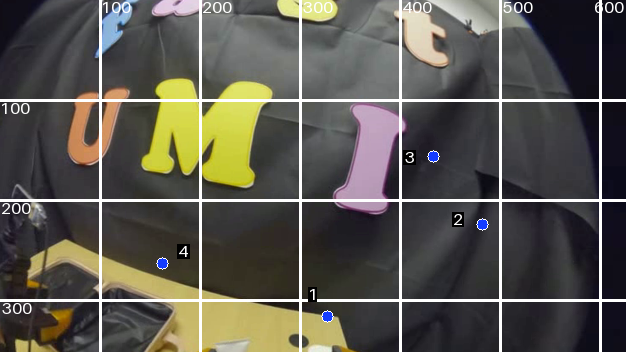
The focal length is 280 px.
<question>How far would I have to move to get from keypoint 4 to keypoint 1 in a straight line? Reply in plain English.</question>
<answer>Looks like 56.2 centimetres.</answer>
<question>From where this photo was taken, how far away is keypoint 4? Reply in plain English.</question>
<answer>Around 72.9 centimetres.</answer>
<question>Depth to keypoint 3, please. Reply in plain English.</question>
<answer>80.6 centimetres or so.</answer>
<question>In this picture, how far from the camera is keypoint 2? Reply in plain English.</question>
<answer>That's 83.0 centimetres.</answer>
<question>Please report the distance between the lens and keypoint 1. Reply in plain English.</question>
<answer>Close to 76.3 centimetres.</answer>
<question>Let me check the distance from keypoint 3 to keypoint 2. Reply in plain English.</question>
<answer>Estimated: 32.0 centimetres.</answer>
